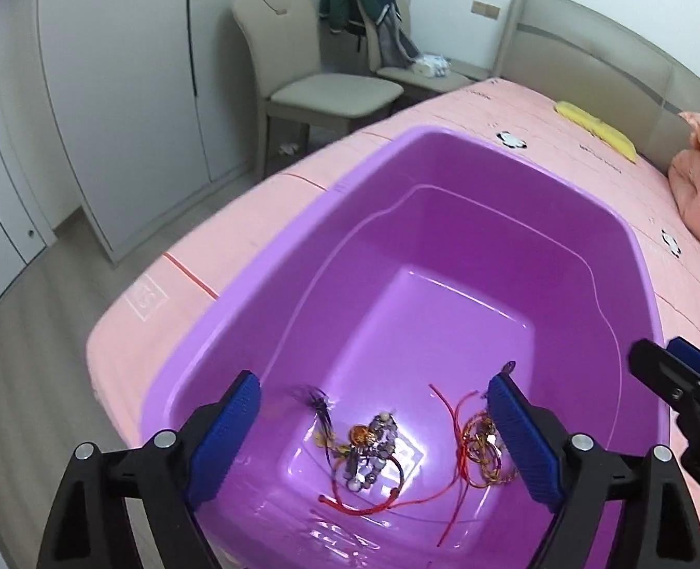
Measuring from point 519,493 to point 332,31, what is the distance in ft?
5.382

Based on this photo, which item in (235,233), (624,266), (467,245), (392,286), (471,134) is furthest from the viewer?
(471,134)

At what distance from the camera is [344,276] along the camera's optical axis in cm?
24.6

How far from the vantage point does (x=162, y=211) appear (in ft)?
3.608

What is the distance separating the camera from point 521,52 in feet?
3.795

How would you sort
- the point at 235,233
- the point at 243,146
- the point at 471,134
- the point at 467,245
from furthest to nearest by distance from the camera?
the point at 243,146 → the point at 471,134 → the point at 235,233 → the point at 467,245

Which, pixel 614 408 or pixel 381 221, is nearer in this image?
pixel 614 408

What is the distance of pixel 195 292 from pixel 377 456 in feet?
0.937

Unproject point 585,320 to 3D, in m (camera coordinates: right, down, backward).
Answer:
(0.230, 0.035, -0.248)

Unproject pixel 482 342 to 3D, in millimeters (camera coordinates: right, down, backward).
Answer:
(153, 68, -343)

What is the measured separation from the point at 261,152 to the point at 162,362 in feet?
3.411

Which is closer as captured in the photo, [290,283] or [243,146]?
[290,283]

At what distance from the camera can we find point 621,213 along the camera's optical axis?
0.604 m

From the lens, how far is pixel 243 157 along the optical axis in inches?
51.14

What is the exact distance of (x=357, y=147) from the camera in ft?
2.016

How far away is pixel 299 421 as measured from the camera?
0.266 meters

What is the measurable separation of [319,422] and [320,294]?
0.440 feet

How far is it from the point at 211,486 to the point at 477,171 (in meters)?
0.330

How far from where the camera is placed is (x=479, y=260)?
0.354 metres

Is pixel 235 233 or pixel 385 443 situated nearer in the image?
pixel 385 443

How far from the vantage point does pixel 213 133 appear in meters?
1.087

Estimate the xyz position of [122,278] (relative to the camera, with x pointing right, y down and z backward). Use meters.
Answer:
(-0.875, -0.025, -0.993)

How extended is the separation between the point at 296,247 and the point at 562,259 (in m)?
0.290
